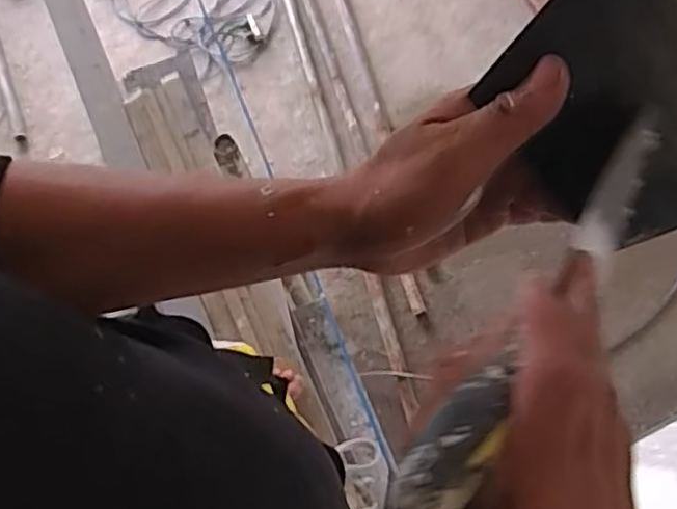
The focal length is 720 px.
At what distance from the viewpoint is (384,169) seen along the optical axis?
330mm

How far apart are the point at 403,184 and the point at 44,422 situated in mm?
174

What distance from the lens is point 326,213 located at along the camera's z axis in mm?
343

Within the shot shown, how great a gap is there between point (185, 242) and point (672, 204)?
9.43 inches

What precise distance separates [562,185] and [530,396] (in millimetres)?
145

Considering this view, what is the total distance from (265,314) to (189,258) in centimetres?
114.8

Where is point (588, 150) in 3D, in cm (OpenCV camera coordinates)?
(12.0, -5.0, 34.3)

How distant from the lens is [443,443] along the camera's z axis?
0.769ft

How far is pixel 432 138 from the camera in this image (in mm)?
322

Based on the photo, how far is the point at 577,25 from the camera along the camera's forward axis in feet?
1.010

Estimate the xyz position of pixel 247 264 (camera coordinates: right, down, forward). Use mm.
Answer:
(-46, 5, 371)

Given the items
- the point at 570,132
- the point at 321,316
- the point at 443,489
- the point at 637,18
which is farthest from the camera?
the point at 321,316

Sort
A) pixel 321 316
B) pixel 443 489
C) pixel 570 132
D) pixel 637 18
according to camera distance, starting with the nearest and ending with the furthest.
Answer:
pixel 443 489, pixel 637 18, pixel 570 132, pixel 321 316

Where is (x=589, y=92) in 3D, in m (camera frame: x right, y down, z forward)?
(0.113, -0.073, 0.322)

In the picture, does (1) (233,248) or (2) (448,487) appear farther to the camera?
(1) (233,248)

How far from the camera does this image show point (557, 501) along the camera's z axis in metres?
0.243

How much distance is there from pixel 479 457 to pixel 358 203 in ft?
0.460

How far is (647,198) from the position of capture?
1.137 ft

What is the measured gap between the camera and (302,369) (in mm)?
1445

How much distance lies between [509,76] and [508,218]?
8.7 cm

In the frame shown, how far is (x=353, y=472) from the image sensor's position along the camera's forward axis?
0.552 metres

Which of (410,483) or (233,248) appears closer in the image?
(410,483)
